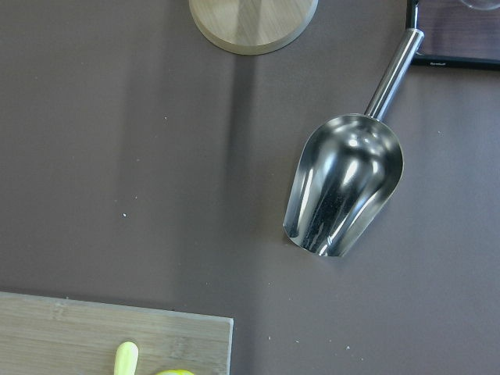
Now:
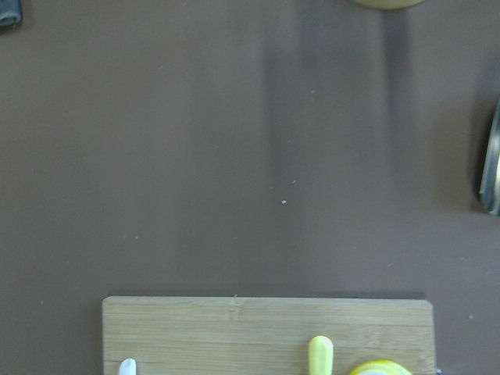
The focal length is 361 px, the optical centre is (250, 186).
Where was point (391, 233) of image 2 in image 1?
[212, 254]
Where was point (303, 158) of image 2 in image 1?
[147, 178]
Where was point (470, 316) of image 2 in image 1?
[269, 338]
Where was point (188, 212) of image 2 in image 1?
[37, 215]
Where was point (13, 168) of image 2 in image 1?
out of view
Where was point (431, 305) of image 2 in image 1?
[231, 323]
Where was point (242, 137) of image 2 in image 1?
[96, 151]
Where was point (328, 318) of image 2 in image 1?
[140, 326]
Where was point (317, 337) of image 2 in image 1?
[126, 343]
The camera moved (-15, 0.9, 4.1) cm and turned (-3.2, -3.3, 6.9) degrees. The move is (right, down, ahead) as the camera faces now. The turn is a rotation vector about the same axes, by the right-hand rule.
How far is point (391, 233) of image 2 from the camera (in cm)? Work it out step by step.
In image 1: (212, 254)
Lens distortion: small
Without the rotation = (212, 254) rotated by (3.2, 3.3, -6.9) degrees = (240, 236)
Shift in x = 240 - 391 = -151 px
Pixels from centre = 240 - 250 = -10 px
Depth = (focal length * move right - pixels from centre * move ahead) / shift = (361 * (-15) - (-10) * 4.1) / (-151) = (-5415 - (-41)) / (-151) = -5374 / (-151) = 35.6 cm
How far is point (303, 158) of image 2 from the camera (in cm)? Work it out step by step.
In image 1: (147, 178)
Lens distortion: small
Without the rotation = (147, 178) rotated by (3.2, 3.3, -6.9) degrees = (168, 169)
Shift in x = 168 - 303 = -135 px
Pixels from centre = 168 - 250 = -82 px
Depth = (focal length * move right - pixels from centre * move ahead) / shift = (361 * (-15) - (-82) * 4.1) / (-135) = (-5415 - (-336.2)) / (-135) = -5078.8 / (-135) = 37.6 cm
